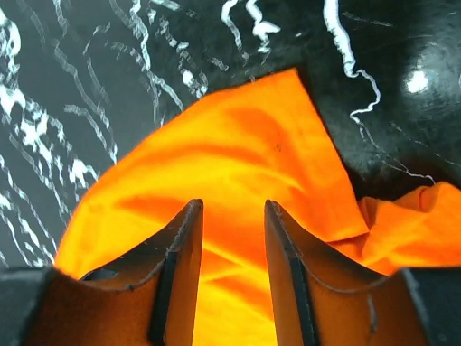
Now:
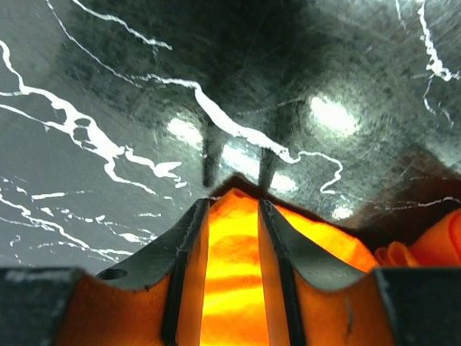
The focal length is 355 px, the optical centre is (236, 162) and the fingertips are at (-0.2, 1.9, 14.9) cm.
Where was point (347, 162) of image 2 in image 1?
[385, 98]
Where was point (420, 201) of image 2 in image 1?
[409, 168]
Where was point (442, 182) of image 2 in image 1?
[434, 157]
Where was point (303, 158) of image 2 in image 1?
[358, 77]
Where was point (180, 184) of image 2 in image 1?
[263, 49]
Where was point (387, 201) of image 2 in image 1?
[388, 153]
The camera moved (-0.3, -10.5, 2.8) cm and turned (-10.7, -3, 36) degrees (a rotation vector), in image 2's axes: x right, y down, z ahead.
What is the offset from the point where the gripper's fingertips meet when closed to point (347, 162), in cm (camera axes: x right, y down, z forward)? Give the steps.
In image 1: (385, 98)
Lens distortion: small
Corrected for the turn = (385, 98) rotated by (10.7, 3, -36) degrees = (324, -63)
Parallax in y = -63 − 162 = -225 px
Pixels from centre = -63 − 162 = -225 px
Depth = (focal length × move down − pixels from centre × move ahead) / parallax = (355 × (-10.5) − (-225) × 2.8) / (-225) = (-3727.5 − (-630)) / (-225) = -3097.5 / (-225) = 13.8 cm
Right of the camera = (x − centre x) × depth / focal length = (347 − 236) × 13.8 / 355 = 4.3 cm
Down from the camera = (y − centre y) × depth / focal length = (162 − 162) × 13.8 / 355 = 0.0 cm
Offset = (right, down, depth) − fingertips = (4.3, 0.0, 13.8) − (-0.2, 1.9, 14.9) = (4.5, -1.9, -1.1) cm
Between the fingers? no
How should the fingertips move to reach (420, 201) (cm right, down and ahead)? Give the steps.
In image 1: (409, 168)
Lens distortion: small
Corrected for the turn = (409, 168) rotated by (10.7, 3, -36) degrees = (387, -12)
Parallax in y = -12 − 201 = -213 px
Pixels from centre = -12 − 162 = -174 px
Depth = (focal length × move down − pixels from centre × move ahead) / parallax = (355 × (-10.5) − (-174) × 2.8) / (-213) = (-3727.5 − (-487.2)) / (-213) = -3240.3 / (-213) = 15.2 cm
Right of the camera = (x − centre x) × depth / focal length = (420 − 236) × 15.2 / 355 = 7.9 cm
Down from the camera = (y − centre y) × depth / focal length = (201 − 162) × 15.2 / 355 = 1.7 cm
Offset = (right, down, depth) − fingertips = (7.9, 1.7, 15.2) − (-0.2, 1.9, 14.9) = (8.1, -0.2, 0.3) cm
Between the fingers? no
